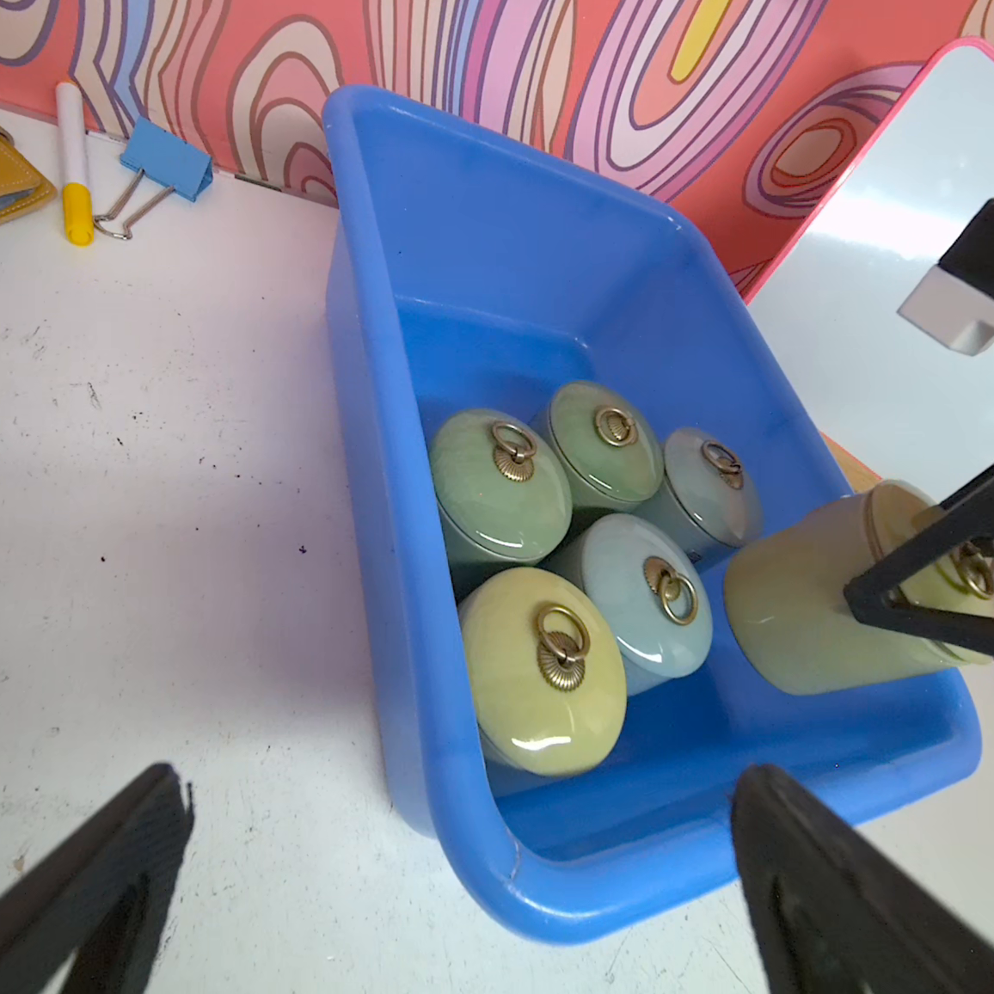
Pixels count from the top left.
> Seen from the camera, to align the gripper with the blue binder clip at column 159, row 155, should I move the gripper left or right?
left
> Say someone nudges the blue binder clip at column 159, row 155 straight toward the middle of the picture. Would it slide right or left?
right
